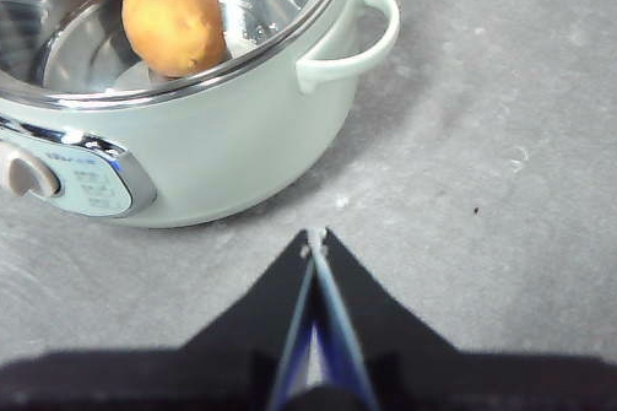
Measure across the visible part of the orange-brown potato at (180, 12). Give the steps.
Physical size ~ 6.1 cm
Edges: (124, 27), (219, 3)
Apparent size = sqrt((219 - 124)**2 + (27 - 3)**2) = 98 px
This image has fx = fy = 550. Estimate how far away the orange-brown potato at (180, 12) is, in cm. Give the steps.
Depth = focal length * physical size / apparent size = 550 * 6.1 / 98 = 34.2 cm
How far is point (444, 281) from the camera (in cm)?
33.2
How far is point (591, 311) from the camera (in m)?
0.316
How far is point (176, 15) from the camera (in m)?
0.337
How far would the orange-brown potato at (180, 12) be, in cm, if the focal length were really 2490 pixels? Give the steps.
Depth = focal length * physical size / apparent size = 2490 * 6.1 / 98 = 155.0 cm
